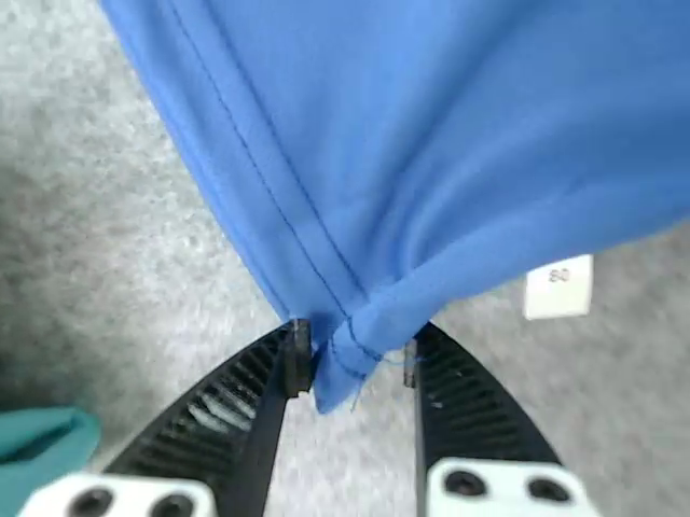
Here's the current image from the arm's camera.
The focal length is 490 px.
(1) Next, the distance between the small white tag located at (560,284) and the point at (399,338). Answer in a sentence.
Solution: I'd say 4.7 centimeters.
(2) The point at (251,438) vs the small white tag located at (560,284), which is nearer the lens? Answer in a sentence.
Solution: Pretty sure it's the point at (251,438).
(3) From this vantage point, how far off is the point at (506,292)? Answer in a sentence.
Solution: That's 13.2 centimeters.
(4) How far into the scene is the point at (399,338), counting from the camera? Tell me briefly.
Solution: About 12.1 centimeters.
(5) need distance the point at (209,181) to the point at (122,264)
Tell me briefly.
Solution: About 3.6 centimeters.
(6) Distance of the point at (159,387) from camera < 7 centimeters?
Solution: No
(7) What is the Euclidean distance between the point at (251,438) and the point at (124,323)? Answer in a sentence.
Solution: It comes to 7.0 centimeters.
